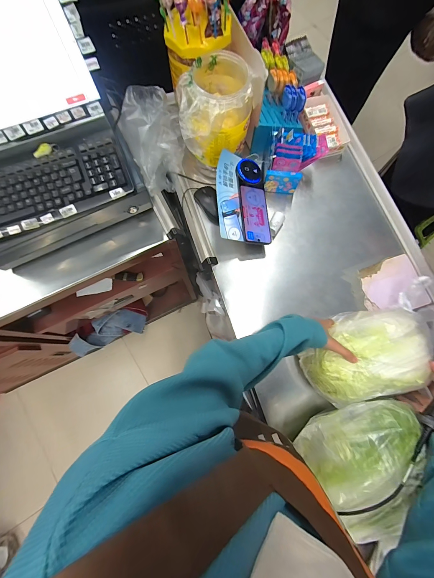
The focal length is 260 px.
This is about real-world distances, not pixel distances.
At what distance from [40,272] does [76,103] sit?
1.405ft

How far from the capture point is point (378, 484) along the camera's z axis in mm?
412

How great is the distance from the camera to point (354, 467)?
409 millimetres

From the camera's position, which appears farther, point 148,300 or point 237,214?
point 148,300

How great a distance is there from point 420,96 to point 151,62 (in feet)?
2.331

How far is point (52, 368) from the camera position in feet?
4.225

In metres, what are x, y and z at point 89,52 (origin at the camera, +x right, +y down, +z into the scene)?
(-0.240, -0.446, 0.481)

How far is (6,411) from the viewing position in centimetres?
135.7

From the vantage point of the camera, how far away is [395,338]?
478 millimetres

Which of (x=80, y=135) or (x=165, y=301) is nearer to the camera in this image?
(x=80, y=135)

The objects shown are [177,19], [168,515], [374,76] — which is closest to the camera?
[168,515]

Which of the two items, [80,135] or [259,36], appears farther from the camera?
[259,36]

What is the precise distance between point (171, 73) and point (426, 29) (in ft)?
3.396

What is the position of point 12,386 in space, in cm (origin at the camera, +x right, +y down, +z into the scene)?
(-104.0, 49.6, 129.7)

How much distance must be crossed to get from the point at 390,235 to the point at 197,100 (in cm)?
59.6

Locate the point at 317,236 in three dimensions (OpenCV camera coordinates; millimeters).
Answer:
(273, -143, 695)

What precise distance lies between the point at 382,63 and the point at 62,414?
7.505ft

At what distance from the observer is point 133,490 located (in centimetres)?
13.6

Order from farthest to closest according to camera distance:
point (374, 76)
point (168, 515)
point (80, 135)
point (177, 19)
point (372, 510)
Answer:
point (374, 76)
point (80, 135)
point (177, 19)
point (372, 510)
point (168, 515)

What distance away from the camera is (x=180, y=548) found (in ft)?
0.413

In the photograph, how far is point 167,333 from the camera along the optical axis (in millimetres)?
1464

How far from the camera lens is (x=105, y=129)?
1.912 ft

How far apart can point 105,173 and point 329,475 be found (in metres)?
0.720
